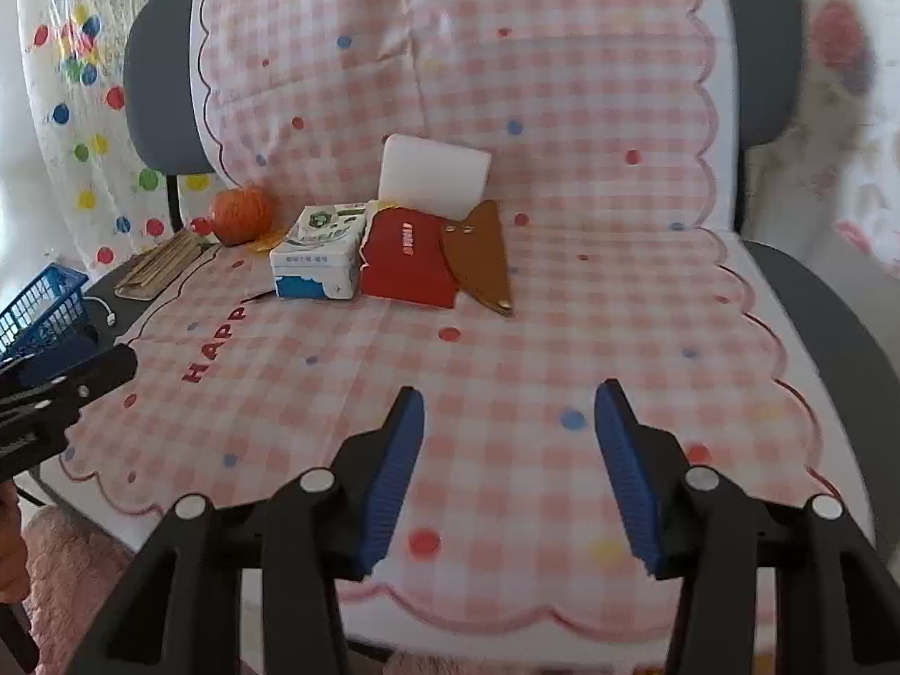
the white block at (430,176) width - 7.0 cm
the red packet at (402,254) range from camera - 35.0 cm
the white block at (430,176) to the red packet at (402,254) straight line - 10.0 cm
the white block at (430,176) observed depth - 40.8 cm
